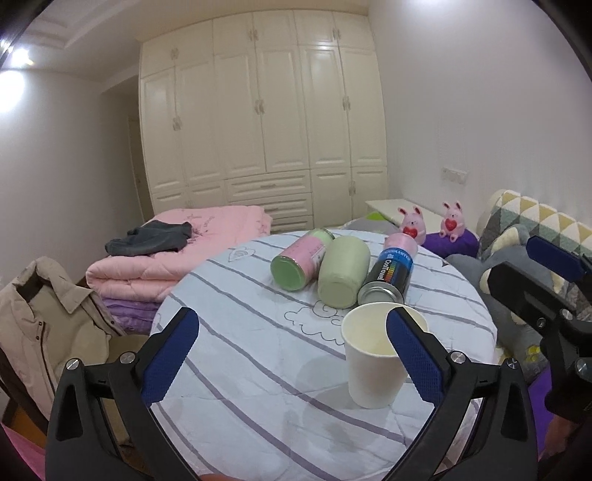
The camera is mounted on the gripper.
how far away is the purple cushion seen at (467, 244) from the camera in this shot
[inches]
around 28.9 inches
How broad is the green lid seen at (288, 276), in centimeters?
around 6.4 centimeters
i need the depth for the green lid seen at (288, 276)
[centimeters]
around 35.8 centimeters
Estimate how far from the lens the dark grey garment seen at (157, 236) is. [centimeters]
around 98.5 centimeters
